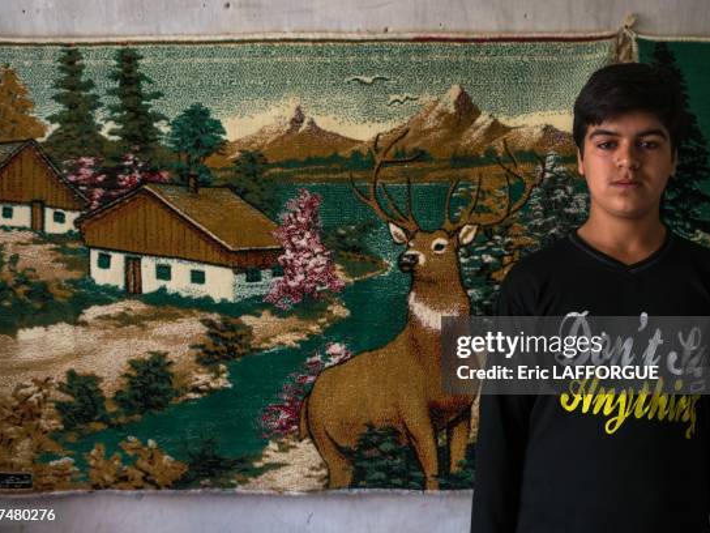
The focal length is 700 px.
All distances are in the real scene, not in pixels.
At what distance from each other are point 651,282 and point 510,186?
1.70 ft

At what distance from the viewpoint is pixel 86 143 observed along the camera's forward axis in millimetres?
1471

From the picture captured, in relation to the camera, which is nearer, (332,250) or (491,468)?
(491,468)

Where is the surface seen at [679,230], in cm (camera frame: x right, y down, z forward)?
(67, -7, 143)

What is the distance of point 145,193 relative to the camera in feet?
4.82

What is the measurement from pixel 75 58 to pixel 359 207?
67 cm

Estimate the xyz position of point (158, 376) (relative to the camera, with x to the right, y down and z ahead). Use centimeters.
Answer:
(-41, 23, 148)

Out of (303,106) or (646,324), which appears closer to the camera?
(646,324)

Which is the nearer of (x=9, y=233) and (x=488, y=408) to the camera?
(x=488, y=408)

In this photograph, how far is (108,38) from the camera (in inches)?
57.5

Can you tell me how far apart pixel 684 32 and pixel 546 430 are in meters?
0.95

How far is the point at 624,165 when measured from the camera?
96 centimetres

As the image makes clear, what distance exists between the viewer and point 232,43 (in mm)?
1446

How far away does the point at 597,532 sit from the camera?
93 centimetres

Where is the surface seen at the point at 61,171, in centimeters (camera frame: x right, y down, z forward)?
(-61, -20, 148)

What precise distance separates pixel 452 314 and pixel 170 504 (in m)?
0.74

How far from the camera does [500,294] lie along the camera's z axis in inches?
40.9

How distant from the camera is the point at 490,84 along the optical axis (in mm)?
1431

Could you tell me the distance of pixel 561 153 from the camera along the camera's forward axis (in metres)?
1.43

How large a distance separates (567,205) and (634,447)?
622 millimetres

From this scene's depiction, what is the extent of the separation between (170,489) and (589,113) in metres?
1.12
